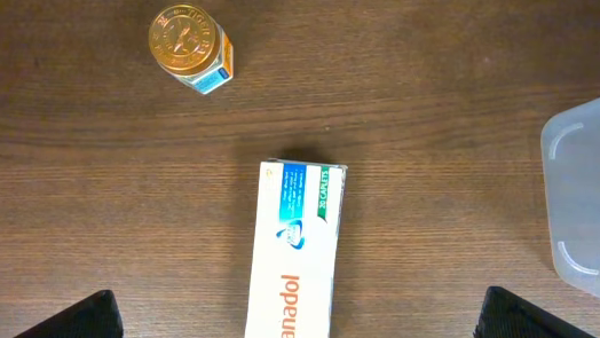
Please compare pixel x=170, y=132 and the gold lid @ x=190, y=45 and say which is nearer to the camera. gold lid @ x=190, y=45
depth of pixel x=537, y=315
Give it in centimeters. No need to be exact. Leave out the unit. 7
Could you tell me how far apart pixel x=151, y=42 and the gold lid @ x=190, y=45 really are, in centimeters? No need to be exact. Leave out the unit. 2
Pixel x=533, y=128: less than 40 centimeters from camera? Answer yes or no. Yes
